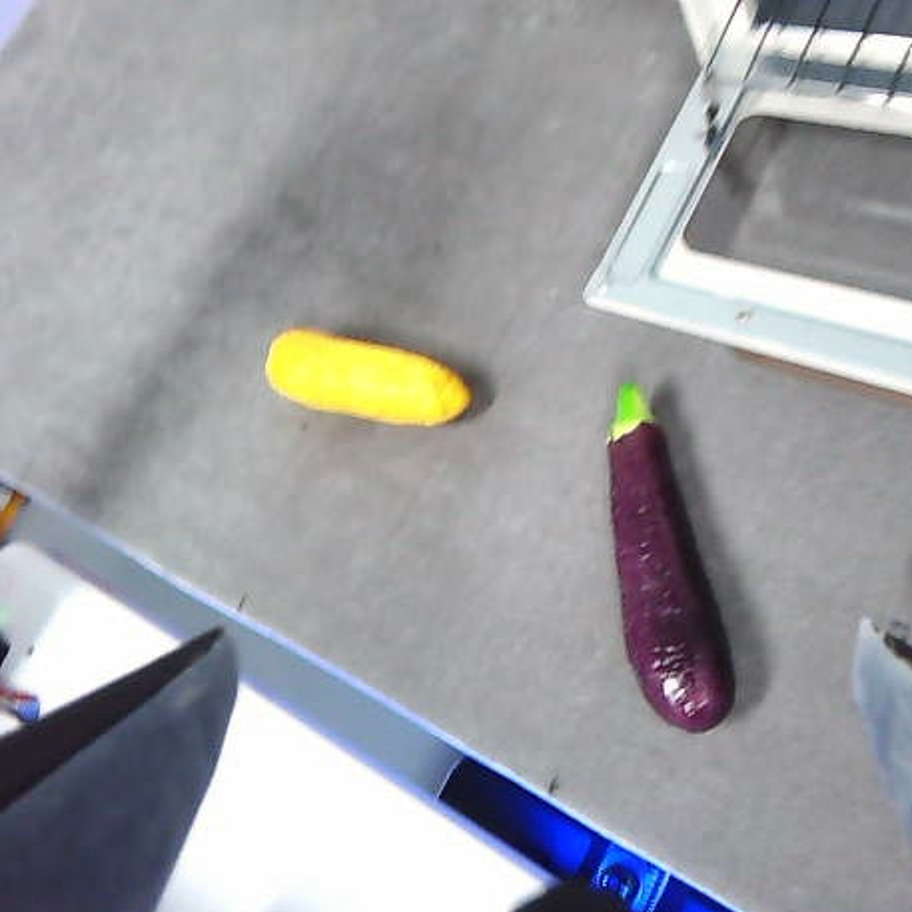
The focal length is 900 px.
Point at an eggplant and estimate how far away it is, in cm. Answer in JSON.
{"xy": [673, 633], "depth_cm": 39.1}
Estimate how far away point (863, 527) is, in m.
0.416
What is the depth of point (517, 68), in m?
0.581
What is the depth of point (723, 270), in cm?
43.7
